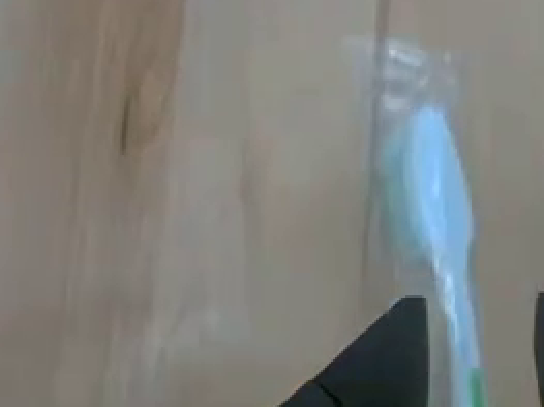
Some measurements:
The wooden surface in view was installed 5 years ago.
The wrapped green toothbrush located at 439,232 is how far from the camera? Round it. Say it as you would aloud.
Answer: Six inches
Could you estimate how much farther point 394,104 is from the camera than point 406,403? Round it. Say it as you would aloud.
Answer: Three inches
Taking depth into account, what's the distance between point 307,191 and point 203,23? Round it. Say it as you would aloud.
Answer: Two inches
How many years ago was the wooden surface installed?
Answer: 5 years ago
Judging from the image, how far is the wrapped green toothbrush located at 439,232 from point 406,403? Round it. Say it as you would aloud.
Answer: Three inches
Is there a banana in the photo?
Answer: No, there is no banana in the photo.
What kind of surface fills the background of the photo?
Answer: It is a light brown surface with a wood grain.
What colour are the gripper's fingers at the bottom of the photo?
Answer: Black
